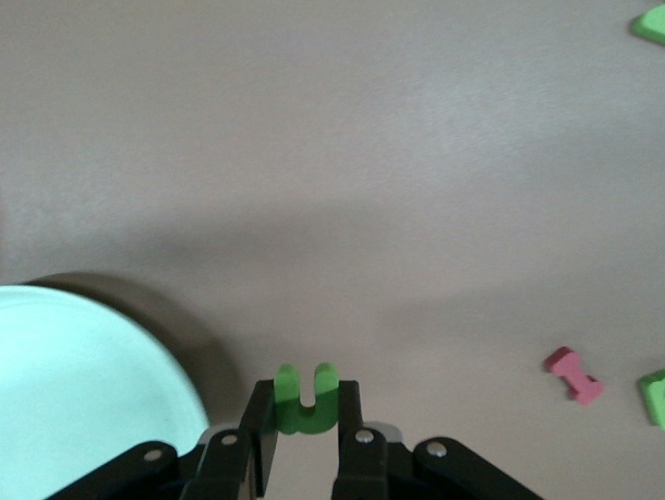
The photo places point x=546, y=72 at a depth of 22.0 centimeters.
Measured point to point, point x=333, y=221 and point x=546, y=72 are 13.8 centimeters apart.
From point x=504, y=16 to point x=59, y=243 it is 27.3 centimeters.
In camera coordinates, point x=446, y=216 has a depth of 23.3 centimeters.
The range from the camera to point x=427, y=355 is 24.5 centimeters.
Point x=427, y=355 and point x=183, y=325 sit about 14.3 centimeters from each other.
